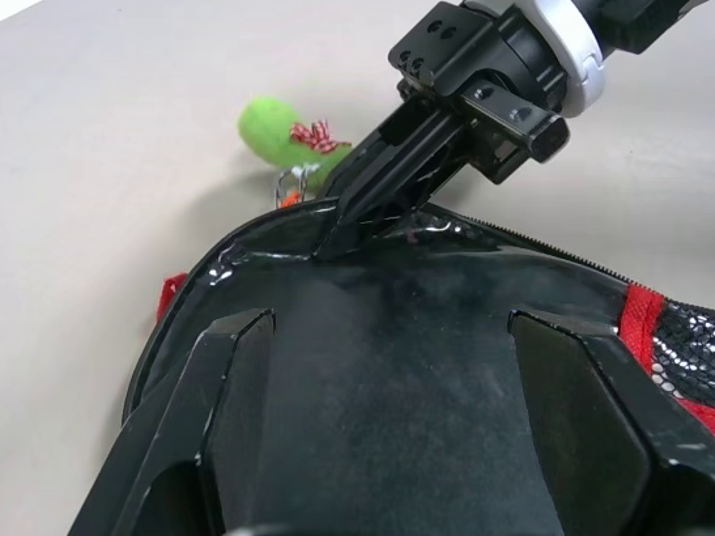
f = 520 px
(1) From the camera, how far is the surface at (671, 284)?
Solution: approx. 21.8 cm
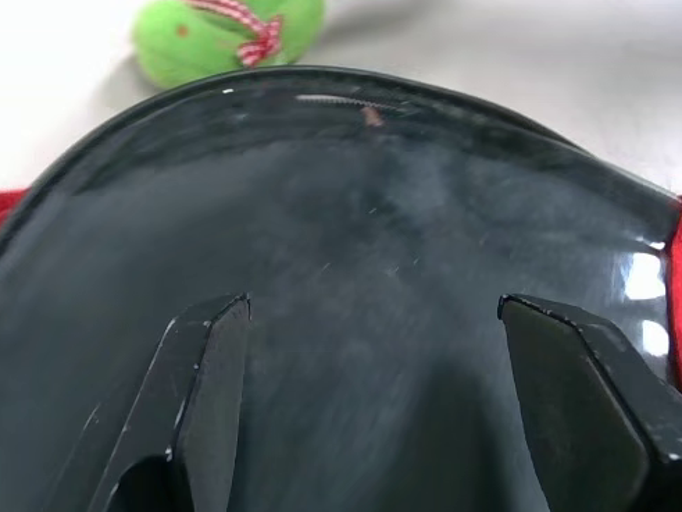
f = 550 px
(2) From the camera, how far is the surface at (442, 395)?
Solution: approx. 11.3 cm
